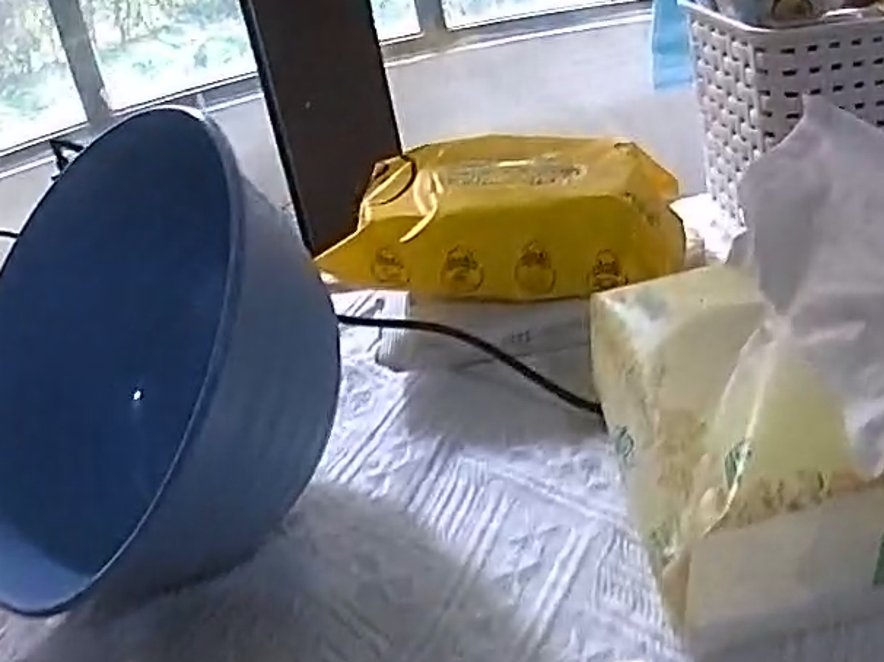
- Scanning the photo from its right edge to its left, does the centre come before or after the tissue pack at pixel (789, 441)?
= after
- Suppose this picture is shown in an ordinary, unmirrored preview. Does the yellow wipes pack at pixel (512, 220) appear on the left or right side of the tissue pack at pixel (789, 441)?
= left
- If this image loads line by line from the top down, which of the yellow wipes pack at pixel (512, 220) or the tissue pack at pixel (789, 441) appears on screen first?
= the yellow wipes pack
- Suppose someone stood far beyond both objects, looking straight back toward the camera. Which would be farther from them, the yellow wipes pack at pixel (512, 220) or the tissue pack at pixel (789, 441)?
= the tissue pack
